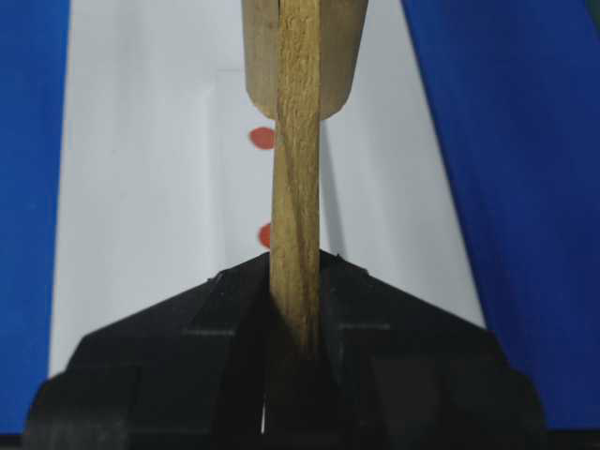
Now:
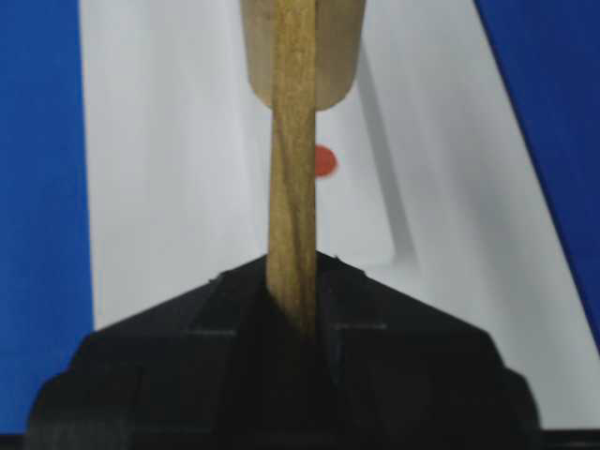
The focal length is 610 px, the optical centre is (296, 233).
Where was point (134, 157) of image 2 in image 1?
[103, 305]
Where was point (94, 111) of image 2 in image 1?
[67, 249]
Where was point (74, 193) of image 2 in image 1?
[37, 340]
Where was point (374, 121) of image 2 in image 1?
hidden
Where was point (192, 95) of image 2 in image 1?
[169, 242]
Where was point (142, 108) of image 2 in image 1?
[116, 251]
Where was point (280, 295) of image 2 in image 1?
moved
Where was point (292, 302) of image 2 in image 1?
moved
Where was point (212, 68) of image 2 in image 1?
[192, 215]
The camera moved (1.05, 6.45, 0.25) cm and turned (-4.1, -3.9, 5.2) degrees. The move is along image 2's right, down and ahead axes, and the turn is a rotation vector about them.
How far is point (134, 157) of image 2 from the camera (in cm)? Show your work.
Match in image 1: (103, 305)
Lens distortion: small
Corrected for the turn = (103, 305) rotated by (4.1, 3.9, -5.2) degrees = (154, 275)
Shift in y = 275 - 157 = 118 px
Pixels from centre = 275 - 233 = 42 px
Depth = (focal length * move down - pixels from centre * move ahead) / shift = (610 * 6.45 - 42 * 0.25) / 118 = (3934.5 - 10.5) / 118 = 3924 / 118 = 33.3 cm
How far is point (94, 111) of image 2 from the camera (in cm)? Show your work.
Match in image 1: (67, 249)
Lens distortion: small
Corrected for the turn = (67, 249) rotated by (4.1, 3.9, -5.2) degrees = (114, 224)
Shift in y = 224 - 111 = 113 px
Pixels from centre = 224 - 233 = -9 px
Depth = (focal length * move down - pixels from centre * move ahead) / shift = (610 * 6.45 - (-9) * 0.25) / 113 = (3934.5 - (-2.25)) / 113 = 3936.75 / 113 = 34.8 cm
